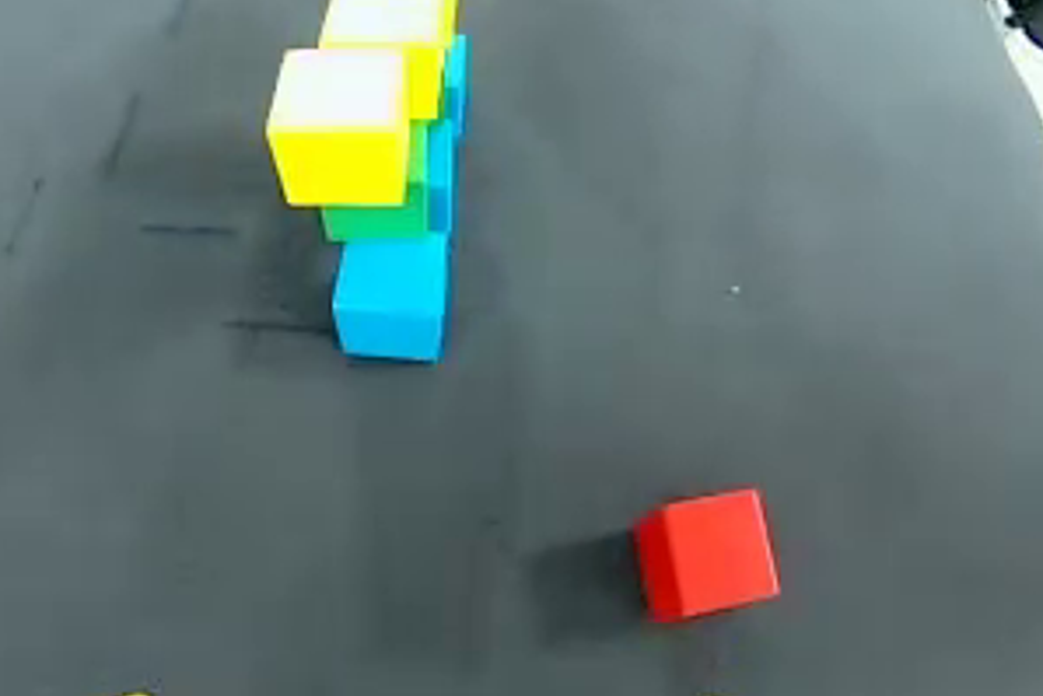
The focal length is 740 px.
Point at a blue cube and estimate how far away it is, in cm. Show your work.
Pixel: (393, 288)
Edges: (388, 357), (393, 241)
Size in the image = √((393 − 388)² + (357 − 241)²) = 116 px
Physical size ≈ 3.5 cm
Distance = focal length × physical size / size in the image = 740 × 3.5 / 116 = 22.3 cm
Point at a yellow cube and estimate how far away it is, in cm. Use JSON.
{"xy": [337, 127], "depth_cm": 15.7}
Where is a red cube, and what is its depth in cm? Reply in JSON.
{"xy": [705, 550], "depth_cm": 18.6}
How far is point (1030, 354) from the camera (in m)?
0.233
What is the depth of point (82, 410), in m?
0.231
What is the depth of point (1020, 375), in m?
0.230
